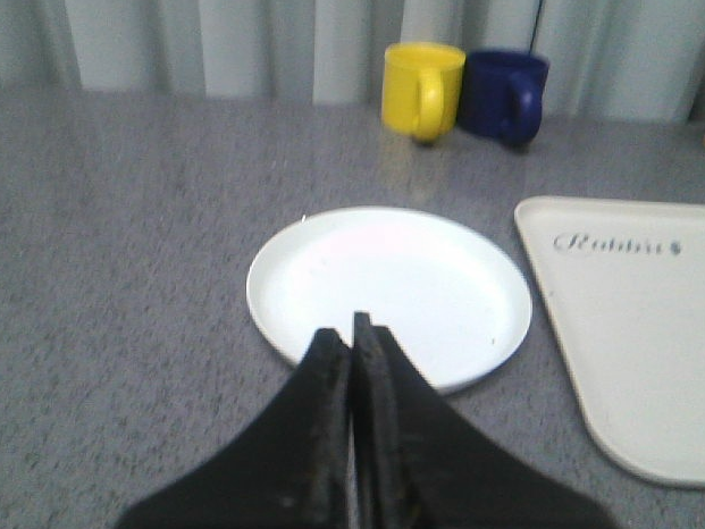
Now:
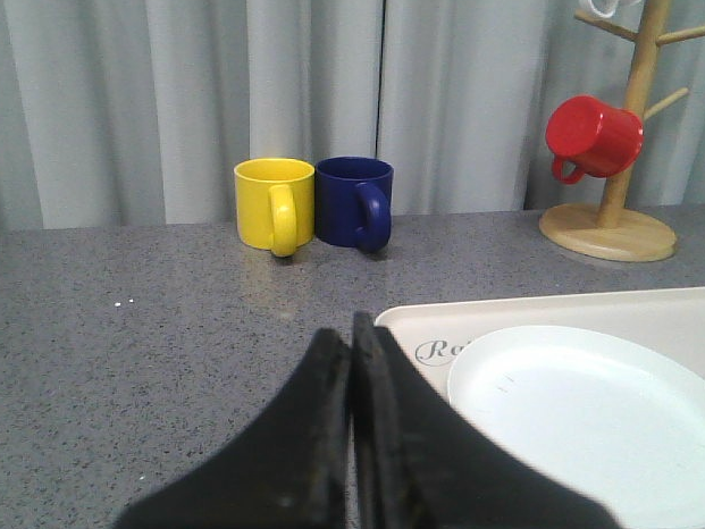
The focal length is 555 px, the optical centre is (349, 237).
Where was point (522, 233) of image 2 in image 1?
[683, 146]
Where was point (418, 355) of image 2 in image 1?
[557, 245]
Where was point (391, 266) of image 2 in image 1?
[534, 161]
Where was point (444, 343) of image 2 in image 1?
[585, 237]
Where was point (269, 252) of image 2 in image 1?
[411, 134]
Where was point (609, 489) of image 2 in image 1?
out of view
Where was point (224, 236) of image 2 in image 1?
[368, 116]
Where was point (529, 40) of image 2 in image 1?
out of view
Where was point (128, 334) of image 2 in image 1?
[285, 192]
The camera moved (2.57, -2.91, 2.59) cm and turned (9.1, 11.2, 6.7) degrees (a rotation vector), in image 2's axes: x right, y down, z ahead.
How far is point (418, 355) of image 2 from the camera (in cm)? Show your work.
Match in image 1: (557, 245)
Lens distortion: small
Without the rotation = (557, 245) rotated by (-9.1, -11.2, -6.7) degrees = (447, 314)
Disparity in y = 314 - 355 = -41 px
Pixels from centre = 314 - 237 = 77 px
Depth = (focal length × move down - pixels from centre × move ahead) / disparity = (555 × (-2.91) - 77 × 2.59) / (-41) = (-1615.05 - 199.43) / (-41) = -1814.48 / (-41) = 44.3 cm
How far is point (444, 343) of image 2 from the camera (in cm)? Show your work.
Match in image 1: (585, 237)
Lens distortion: small
Without the rotation = (585, 237) rotated by (-9.1, -11.2, -6.7) degrees = (470, 303)
Disparity in y = 303 - 343 = -40 px
Pixels from centre = 303 - 237 = 66 px
Depth = (focal length × move down - pixels from centre × move ahead) / disparity = (555 × (-2.91) - 66 × 2.59) / (-40) = (-1615.05 - 170.94) / (-40) = -1785.99 / (-40) = 44.6 cm
